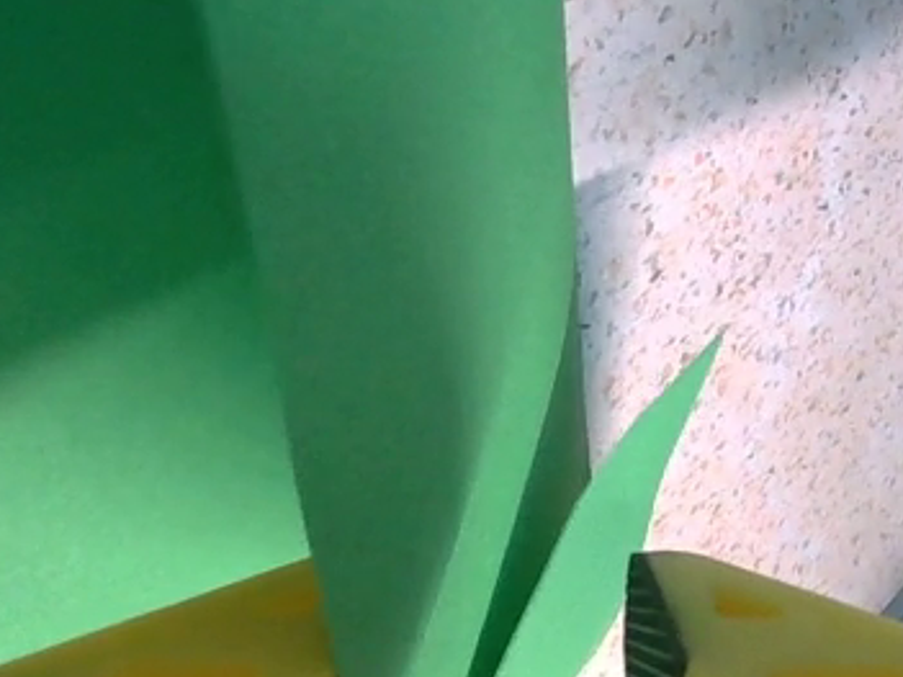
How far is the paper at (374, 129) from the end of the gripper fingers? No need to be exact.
53 millimetres
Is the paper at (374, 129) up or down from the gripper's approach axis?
up
